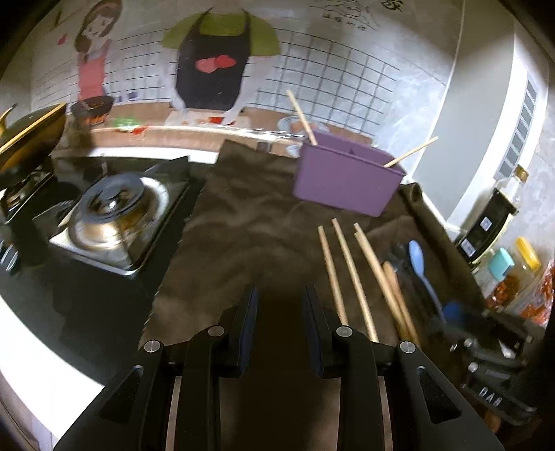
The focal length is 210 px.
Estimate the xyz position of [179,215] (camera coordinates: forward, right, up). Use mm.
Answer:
(280, -141, 27)

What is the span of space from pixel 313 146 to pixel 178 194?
0.22 metres

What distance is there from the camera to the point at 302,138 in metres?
0.45

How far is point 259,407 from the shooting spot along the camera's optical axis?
0.13 m

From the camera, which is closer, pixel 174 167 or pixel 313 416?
pixel 313 416

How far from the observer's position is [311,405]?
14.2 cm

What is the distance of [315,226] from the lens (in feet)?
1.05

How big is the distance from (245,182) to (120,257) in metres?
0.23

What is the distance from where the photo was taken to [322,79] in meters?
0.35

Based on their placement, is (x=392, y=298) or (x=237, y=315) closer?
(x=237, y=315)

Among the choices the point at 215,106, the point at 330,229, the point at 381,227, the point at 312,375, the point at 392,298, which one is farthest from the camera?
the point at 215,106

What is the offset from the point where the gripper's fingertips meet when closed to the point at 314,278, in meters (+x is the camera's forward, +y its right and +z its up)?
(0.119, 0.043, -0.019)

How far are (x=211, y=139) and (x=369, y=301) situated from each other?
45.0 cm

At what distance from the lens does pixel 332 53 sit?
0.31 m

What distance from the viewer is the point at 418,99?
345mm

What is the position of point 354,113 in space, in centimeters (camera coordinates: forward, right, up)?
(39.8, 16.9, 26.9)

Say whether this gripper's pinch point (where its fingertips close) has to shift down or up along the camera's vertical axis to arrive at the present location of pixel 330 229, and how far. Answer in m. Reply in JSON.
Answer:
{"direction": "up", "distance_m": 0.042}

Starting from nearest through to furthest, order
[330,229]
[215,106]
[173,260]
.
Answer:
1. [173,260]
2. [330,229]
3. [215,106]

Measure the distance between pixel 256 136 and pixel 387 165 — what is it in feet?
0.94

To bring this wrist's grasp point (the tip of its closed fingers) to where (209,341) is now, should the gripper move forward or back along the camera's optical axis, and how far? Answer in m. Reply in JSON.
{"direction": "back", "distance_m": 0.060}

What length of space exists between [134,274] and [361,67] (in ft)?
1.75

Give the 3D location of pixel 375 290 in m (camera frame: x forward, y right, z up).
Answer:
(0.251, 0.127, -0.073)

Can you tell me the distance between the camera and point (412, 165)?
18.28 inches

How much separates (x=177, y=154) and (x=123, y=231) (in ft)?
0.86

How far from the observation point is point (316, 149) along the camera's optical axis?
0.985 ft

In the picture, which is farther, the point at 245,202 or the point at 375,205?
the point at 375,205

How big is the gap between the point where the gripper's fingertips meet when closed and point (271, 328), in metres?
0.09
